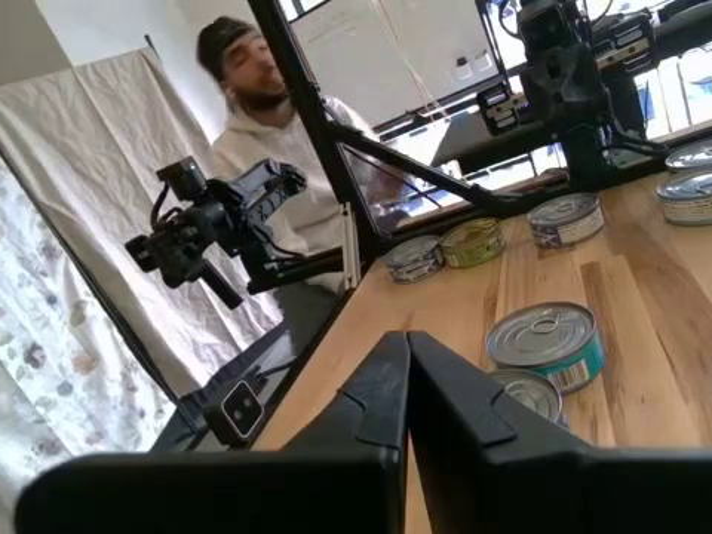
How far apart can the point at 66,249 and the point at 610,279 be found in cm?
174.7

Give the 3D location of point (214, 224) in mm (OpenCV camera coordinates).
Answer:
(-255, -76, 879)

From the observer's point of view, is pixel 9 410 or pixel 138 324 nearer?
pixel 9 410

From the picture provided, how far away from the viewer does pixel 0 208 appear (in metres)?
1.536

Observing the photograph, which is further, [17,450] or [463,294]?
[17,450]

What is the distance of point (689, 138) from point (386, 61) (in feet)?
9.505

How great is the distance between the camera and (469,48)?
311.6 centimetres

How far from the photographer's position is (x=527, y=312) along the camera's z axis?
16.03 inches

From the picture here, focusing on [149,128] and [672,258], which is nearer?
[672,258]

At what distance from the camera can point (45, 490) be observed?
1.41 inches

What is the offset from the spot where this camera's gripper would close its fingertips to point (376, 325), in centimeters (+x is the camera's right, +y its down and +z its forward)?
(1.2, 5.3, 48.0)

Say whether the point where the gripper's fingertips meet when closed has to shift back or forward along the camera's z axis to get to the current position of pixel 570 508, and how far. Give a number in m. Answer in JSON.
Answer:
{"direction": "back", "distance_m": 0.071}

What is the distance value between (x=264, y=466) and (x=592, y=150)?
73.4 cm

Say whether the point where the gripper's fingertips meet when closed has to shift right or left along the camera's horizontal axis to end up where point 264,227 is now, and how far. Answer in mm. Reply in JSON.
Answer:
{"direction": "left", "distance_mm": 188}

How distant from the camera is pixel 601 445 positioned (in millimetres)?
296

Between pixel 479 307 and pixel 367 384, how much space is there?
462 millimetres

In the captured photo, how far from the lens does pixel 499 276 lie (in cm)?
56.9

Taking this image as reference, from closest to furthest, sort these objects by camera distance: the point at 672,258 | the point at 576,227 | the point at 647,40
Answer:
the point at 672,258
the point at 647,40
the point at 576,227

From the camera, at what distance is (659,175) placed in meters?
0.635

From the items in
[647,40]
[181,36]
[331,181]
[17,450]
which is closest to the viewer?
[647,40]

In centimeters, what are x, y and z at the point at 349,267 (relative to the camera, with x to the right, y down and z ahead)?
(-0.9, 0.1, 76.3)

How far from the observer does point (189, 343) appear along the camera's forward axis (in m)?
2.270

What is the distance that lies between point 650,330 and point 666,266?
0.343ft

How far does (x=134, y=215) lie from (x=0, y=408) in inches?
31.10

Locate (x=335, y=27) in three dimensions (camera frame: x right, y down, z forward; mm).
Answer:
(-134, -1643, 3309)

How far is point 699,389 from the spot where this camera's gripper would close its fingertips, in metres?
0.288

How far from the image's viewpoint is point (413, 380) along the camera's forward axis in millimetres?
86
